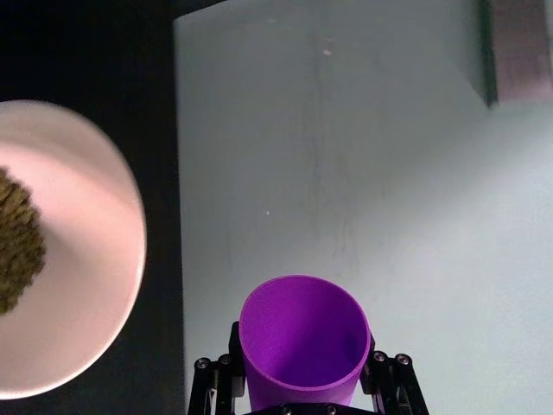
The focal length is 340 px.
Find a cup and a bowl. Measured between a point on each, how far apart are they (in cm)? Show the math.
Cup: pixel (303, 337), depth ≈ 16.4 cm
Bowl: pixel (95, 260), depth ≈ 22.2 cm
Offset across the image ≈ 13.5 cm
Depth offset = 22.2 - 16.4 = 5.8 cm
Distance = sqrt(offset across the image^2 + depth offset^2) = sqrt(13.5^2 + 5.8^2) = 14.7 cm
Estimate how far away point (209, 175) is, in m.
0.746
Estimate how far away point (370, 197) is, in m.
0.675
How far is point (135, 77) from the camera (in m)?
0.356
